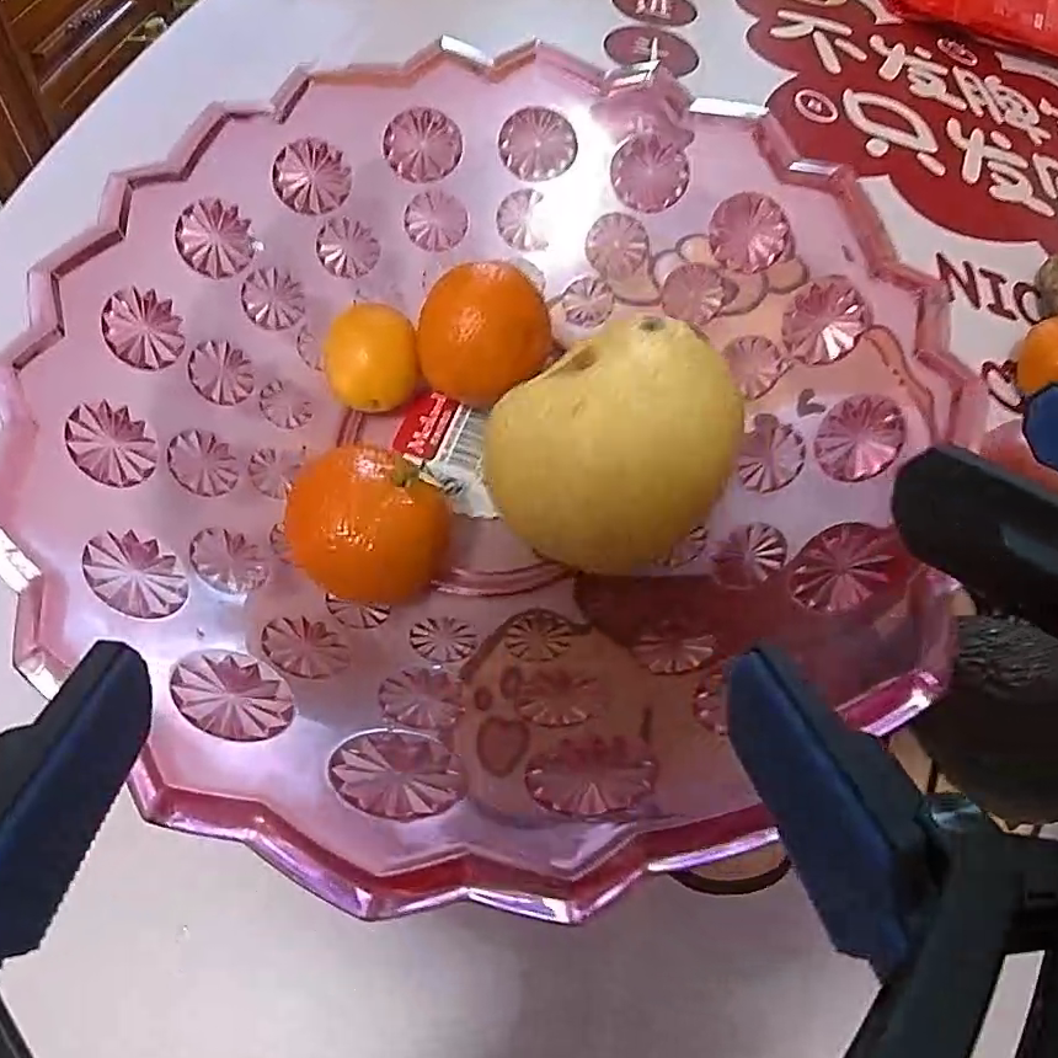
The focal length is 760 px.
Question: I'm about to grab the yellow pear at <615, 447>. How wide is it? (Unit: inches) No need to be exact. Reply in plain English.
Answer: In reality, the yellow pear at <615, 447> is 3 in wide.

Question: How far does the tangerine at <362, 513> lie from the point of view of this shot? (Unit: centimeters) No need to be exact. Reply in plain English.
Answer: The camera sees the tangerine at <362, 513> at a depth of 19 cm.

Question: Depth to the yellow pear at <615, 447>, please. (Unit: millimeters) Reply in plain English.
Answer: Along the camera's viewing axis, the yellow pear at <615, 447> is 173 mm out.

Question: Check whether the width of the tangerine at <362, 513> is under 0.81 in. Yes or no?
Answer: no

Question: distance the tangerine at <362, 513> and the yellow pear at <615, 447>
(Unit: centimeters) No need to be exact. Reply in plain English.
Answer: The estimated distance from the yellow pear at <615, 447> to the tangerine at <362, 513> is 7 cm.

